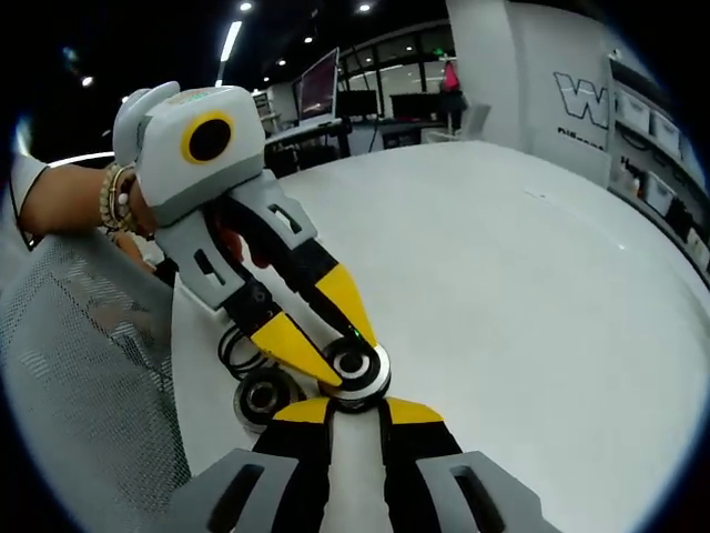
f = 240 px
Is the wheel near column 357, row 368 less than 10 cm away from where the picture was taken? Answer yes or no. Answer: No.
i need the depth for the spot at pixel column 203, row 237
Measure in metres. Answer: That's 0.099 m.
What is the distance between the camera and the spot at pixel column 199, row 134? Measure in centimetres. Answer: It's 7.0 cm away.
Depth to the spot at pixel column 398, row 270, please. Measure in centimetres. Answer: Its depth is about 20.5 cm.
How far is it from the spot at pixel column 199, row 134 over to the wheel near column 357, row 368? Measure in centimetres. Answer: Approximately 13.9 cm.
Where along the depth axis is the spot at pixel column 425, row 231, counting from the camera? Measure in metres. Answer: Roughly 0.251 m from the viewpoint.
